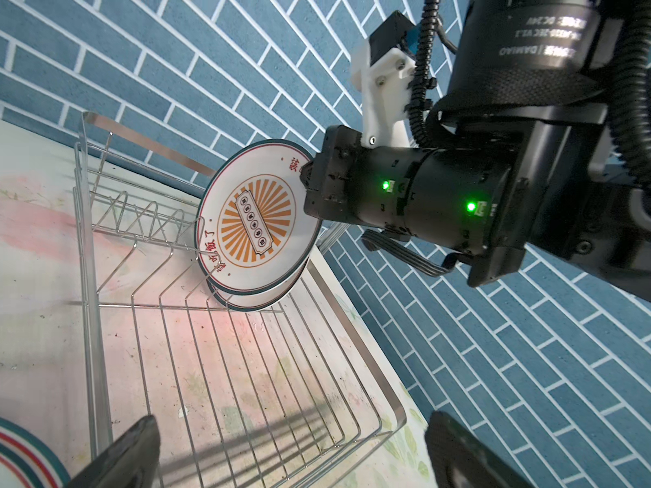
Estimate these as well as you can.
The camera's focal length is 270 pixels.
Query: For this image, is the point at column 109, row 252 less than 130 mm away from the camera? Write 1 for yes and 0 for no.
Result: 0
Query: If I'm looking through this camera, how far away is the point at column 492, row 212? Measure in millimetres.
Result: Roughly 138 mm
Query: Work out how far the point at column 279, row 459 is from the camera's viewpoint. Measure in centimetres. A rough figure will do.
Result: Roughly 29 cm
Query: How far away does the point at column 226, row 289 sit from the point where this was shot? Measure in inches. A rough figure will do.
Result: Roughly 12 in
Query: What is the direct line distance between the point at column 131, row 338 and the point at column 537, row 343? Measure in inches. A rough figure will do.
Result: Roughly 29 in
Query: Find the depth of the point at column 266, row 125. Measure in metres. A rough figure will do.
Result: Roughly 0.57 m
